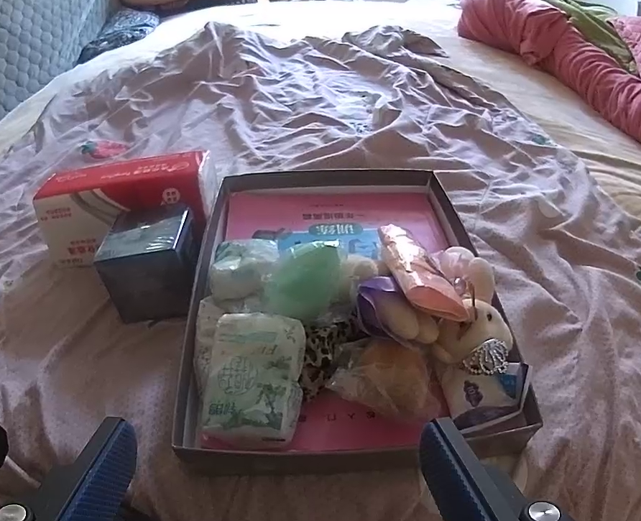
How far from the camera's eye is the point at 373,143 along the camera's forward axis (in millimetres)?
537

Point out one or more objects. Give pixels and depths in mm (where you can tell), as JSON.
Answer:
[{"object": "green pouch", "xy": [307, 276], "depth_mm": 278}, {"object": "shallow tray", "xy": [197, 374]}, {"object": "bed", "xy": [613, 272], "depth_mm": 380}, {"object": "green-printed tissue pack", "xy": [251, 379], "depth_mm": 250}, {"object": "plush rabbit", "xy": [481, 336], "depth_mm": 257}]

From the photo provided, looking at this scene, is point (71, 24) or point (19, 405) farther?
point (71, 24)

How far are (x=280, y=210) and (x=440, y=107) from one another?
38.1 cm

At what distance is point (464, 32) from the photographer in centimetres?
115.4

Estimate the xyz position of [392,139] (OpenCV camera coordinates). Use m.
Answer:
(0.092, -0.154, 0.546)

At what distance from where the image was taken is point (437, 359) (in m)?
0.269

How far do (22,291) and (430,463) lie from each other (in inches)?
16.79

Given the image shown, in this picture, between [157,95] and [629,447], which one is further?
[157,95]

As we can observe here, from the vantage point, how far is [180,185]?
1.231ft

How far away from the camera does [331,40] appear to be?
93.3 cm

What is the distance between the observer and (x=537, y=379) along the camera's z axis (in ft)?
0.979

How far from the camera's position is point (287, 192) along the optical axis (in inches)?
18.33

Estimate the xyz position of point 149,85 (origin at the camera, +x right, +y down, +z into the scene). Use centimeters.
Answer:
(-30.8, -33.2, 73.7)

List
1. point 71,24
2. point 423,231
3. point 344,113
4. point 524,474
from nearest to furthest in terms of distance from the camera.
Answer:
point 524,474 < point 423,231 < point 344,113 < point 71,24

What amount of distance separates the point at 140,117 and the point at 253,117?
0.652ft

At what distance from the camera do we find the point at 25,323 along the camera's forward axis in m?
0.345

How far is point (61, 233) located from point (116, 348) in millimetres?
146
